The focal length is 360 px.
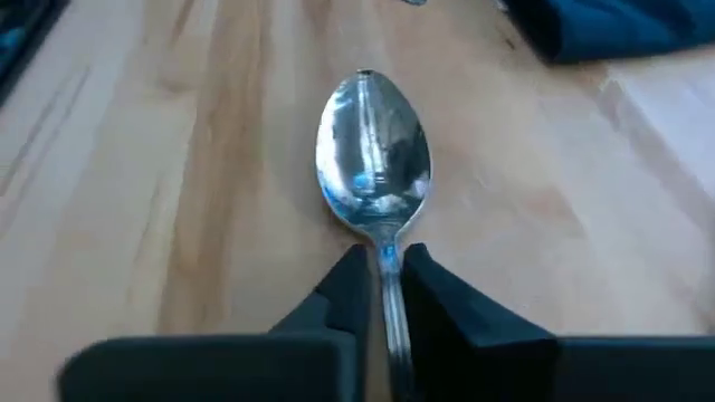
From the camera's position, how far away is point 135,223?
102 millimetres

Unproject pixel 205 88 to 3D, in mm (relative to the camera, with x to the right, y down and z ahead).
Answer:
(-54, -41, 129)

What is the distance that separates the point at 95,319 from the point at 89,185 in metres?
0.044

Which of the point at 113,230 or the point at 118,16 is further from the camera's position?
the point at 118,16

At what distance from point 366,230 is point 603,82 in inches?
3.70

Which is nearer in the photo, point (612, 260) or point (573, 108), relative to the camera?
point (612, 260)

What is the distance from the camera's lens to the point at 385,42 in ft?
0.446

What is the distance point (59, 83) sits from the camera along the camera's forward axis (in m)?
0.140

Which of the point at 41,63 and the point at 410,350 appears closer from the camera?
the point at 410,350

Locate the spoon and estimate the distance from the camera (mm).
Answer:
(374, 156), 103 mm

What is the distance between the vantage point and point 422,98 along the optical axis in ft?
0.391

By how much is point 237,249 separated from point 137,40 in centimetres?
11.1

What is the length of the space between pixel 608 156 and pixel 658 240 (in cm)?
2.6

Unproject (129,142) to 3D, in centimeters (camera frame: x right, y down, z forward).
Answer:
(-7.5, -2.0, 11.8)

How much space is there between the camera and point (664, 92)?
11.4 centimetres

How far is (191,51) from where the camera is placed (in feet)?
0.461

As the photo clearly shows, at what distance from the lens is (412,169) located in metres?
0.100

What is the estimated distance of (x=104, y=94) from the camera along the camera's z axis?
13.3 centimetres
